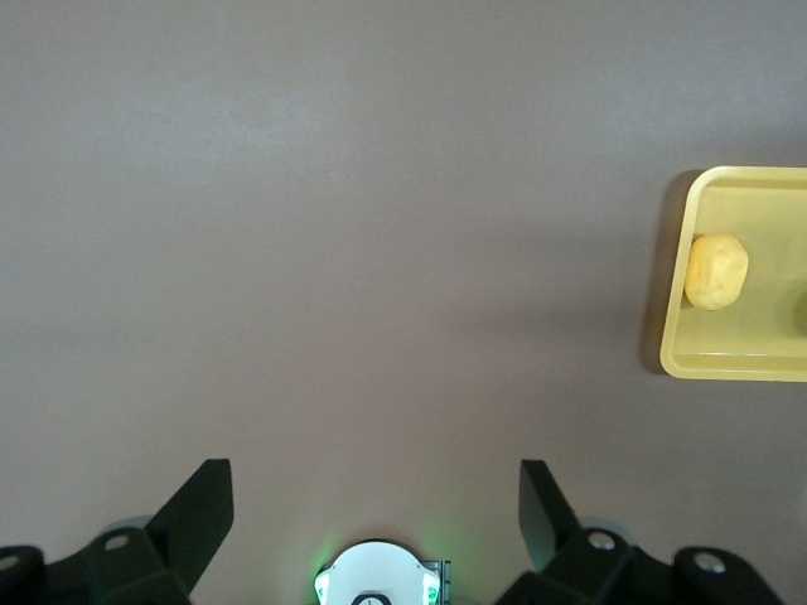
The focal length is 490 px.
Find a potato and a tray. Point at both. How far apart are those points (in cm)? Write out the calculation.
Potato: at (718, 271), depth ≈ 56.8 cm
Tray: at (738, 367), depth ≈ 62.4 cm
Difference across the image ≈ 13.4 cm
Depth difference = 62.4 − 56.8 = 5.6 cm
Total distance = √(difference across the image² + depth difference²) = √(13.4² + 5.6²) = 14.5 cm
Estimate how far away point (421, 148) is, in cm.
57.6
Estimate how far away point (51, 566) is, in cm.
10.6
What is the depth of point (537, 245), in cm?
60.3
